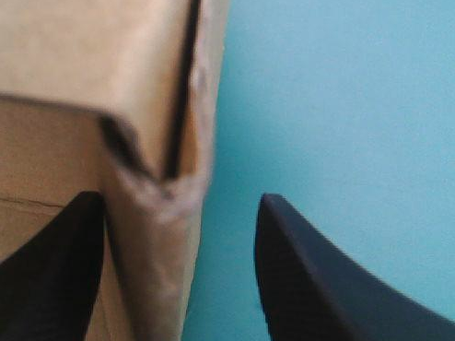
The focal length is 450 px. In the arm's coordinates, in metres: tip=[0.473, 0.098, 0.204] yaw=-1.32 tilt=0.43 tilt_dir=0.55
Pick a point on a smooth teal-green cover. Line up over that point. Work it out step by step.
Smooth teal-green cover: at (344, 108)
Spot straight below the gripper: (205, 177)
Offset right in the image ≈ 0.070 m
Offset up in the image ≈ 0.038 m
Image right, in the arm's axes = (cos(yaw), sin(yaw)) = (cos(-1.32), sin(-1.32)) = (0.248, -0.969)
Image up, in the arm's axes = (-sin(yaw), cos(yaw)) = (0.969, 0.248)
Move = offset right × image right + offset up × image up = 0.070 × (0.248, -0.969) + 0.038 × (0.969, 0.248) = (0.054, -0.058) m
New position = tip + move = (0.473, 0.098) + (0.054, -0.058) = (0.527, 0.040) m
Length of the move = √(0.054² + (-0.058)²) = 0.079 m
Already lined up (within 0.02 m)? 0.079 ≥ 0.02, so no
